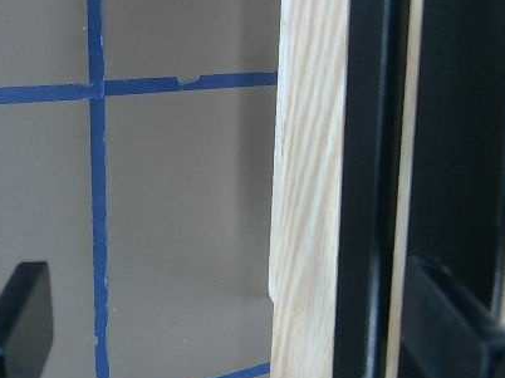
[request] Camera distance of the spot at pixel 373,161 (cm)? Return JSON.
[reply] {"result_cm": 12.3}
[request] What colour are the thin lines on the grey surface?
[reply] The thin lines are blue.
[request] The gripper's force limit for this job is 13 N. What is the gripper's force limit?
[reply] The gripper's force limit is 13 N.
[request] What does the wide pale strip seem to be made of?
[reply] It seems to be made of wood.
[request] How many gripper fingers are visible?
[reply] Two gripper fingers are visible.
